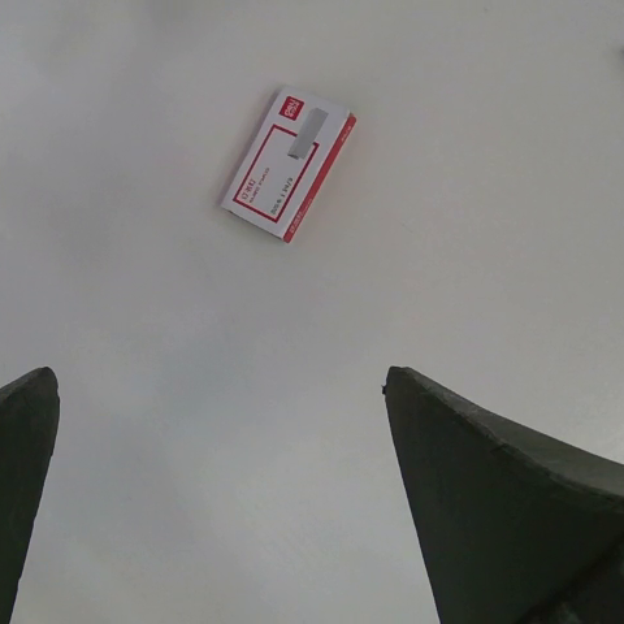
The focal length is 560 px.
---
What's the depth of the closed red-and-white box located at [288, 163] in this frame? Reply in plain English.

28.0 centimeters.

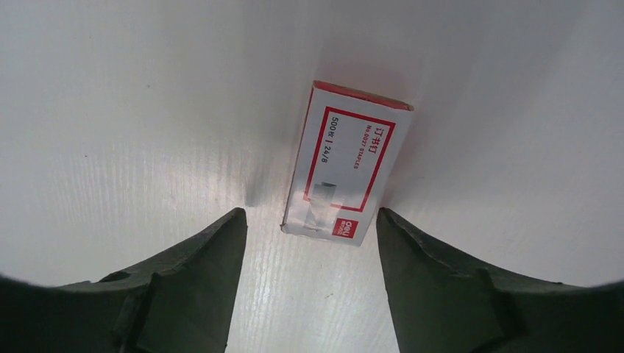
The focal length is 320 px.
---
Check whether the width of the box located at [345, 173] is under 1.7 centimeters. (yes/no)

No.

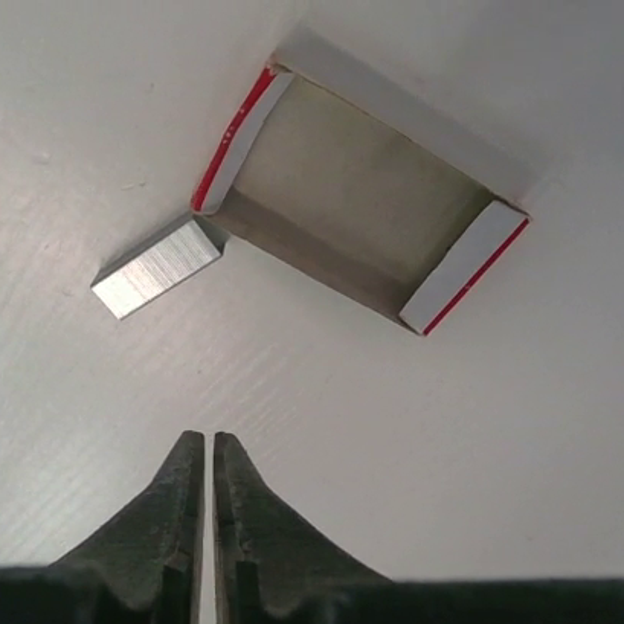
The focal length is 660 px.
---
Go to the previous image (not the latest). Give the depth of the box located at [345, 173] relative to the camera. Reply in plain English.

The depth is 13.4 centimeters.

